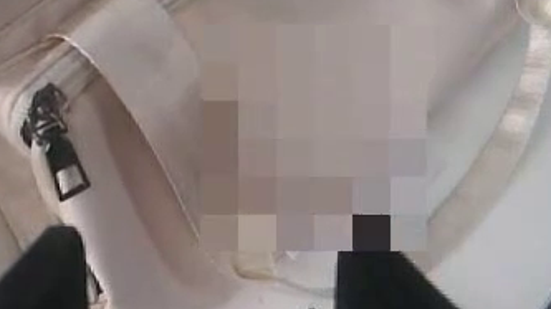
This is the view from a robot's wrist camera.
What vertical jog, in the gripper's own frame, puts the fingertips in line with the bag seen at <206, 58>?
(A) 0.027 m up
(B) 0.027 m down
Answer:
(B) 0.027 m down
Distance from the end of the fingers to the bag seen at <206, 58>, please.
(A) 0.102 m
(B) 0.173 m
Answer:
(B) 0.173 m
